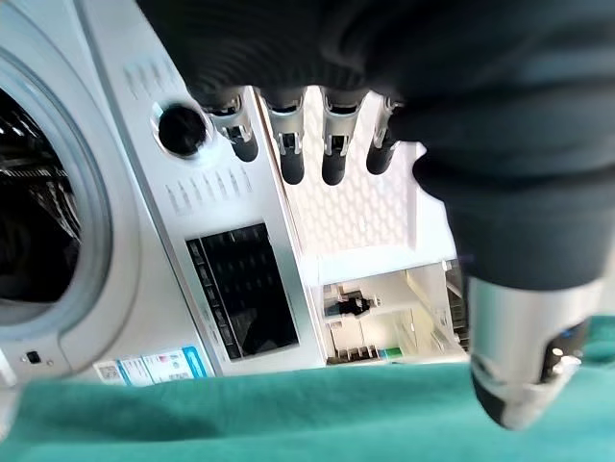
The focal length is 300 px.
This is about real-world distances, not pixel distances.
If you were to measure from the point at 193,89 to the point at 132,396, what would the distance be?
17.0 centimetres

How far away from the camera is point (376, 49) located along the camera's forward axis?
54 millimetres

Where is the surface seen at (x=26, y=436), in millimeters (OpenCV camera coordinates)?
(-151, 100, 153)

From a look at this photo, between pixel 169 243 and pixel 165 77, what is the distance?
15.1cm

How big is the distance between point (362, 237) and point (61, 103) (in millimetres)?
317

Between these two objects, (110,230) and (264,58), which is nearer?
(264,58)

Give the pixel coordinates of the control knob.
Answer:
(182, 128)

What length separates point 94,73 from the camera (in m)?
0.258

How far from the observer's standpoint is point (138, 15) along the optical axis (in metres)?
0.246

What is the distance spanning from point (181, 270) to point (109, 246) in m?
0.075

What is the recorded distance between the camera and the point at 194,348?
33.9 centimetres

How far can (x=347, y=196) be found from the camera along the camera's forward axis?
316 millimetres

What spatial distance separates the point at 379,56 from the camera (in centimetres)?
5.4

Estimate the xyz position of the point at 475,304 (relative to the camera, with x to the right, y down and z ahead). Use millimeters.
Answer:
(37, 13, 69)

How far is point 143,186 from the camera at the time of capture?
0.285 m

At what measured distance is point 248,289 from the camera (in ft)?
1.055

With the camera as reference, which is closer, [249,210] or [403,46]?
[403,46]

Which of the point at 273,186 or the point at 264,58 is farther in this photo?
the point at 273,186
